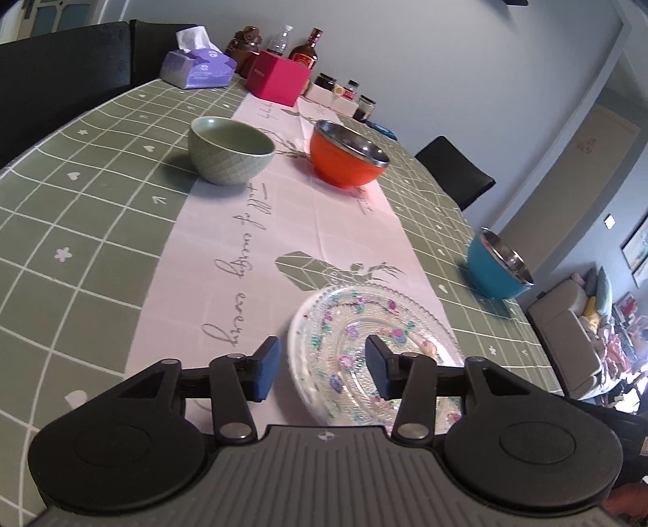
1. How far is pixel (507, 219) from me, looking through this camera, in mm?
1505mm
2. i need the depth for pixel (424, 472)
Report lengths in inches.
1.8in
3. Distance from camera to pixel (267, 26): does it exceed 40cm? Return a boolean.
true
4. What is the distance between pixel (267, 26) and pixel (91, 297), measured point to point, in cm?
110.1cm
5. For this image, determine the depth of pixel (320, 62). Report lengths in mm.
926mm
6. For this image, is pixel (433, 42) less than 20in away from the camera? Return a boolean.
false
